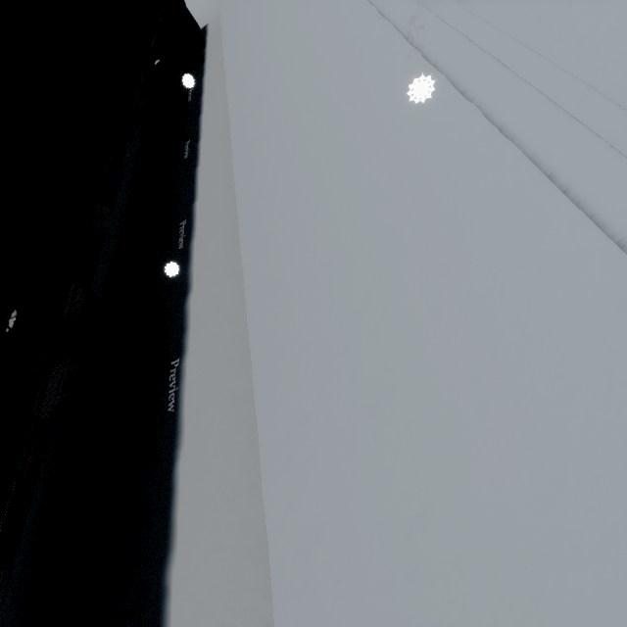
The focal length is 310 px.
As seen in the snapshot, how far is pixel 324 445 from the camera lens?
2.03 metres

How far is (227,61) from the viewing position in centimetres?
613

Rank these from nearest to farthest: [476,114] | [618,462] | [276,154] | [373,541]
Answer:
1. [618,462]
2. [373,541]
3. [476,114]
4. [276,154]

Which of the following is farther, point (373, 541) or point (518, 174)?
point (518, 174)

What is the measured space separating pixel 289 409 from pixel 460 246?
166 cm

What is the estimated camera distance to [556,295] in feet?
5.83

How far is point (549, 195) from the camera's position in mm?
2041

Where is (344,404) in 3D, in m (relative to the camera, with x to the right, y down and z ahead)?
(0.21, 0.60, 2.09)

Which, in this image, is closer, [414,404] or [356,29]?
[414,404]

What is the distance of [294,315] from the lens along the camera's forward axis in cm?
261

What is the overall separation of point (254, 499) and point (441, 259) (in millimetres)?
2398

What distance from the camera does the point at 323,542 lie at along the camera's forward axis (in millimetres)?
1799

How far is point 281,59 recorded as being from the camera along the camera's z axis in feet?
16.3

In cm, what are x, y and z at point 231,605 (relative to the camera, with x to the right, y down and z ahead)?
(-61, 216, 232)

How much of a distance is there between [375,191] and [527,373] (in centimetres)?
189

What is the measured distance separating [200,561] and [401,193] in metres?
3.47

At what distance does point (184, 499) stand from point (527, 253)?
11.2ft

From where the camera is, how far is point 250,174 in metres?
3.90

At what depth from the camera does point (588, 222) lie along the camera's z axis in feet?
6.11

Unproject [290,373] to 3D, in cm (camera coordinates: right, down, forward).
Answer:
(-17, 46, 237)

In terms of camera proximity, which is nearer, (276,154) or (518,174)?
(518,174)

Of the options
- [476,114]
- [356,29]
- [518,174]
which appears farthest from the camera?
[356,29]

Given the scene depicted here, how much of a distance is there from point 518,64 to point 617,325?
2.70 meters
